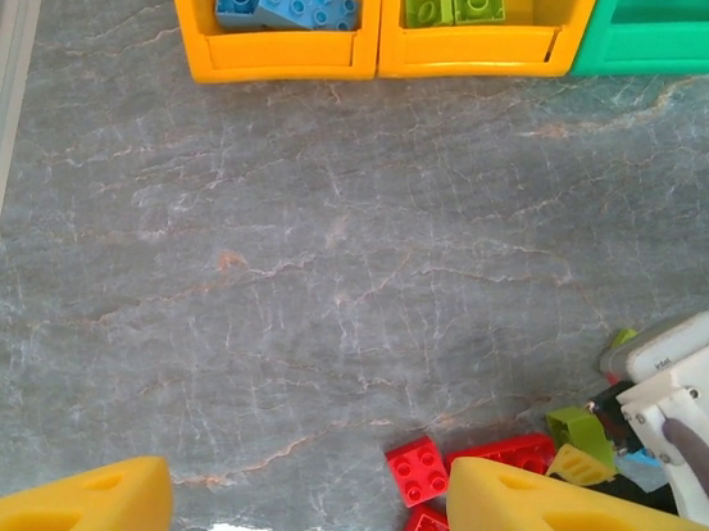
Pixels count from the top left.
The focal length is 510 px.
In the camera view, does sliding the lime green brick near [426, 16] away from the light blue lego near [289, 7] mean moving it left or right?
right
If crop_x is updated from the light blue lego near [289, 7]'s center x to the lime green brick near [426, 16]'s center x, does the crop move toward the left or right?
right
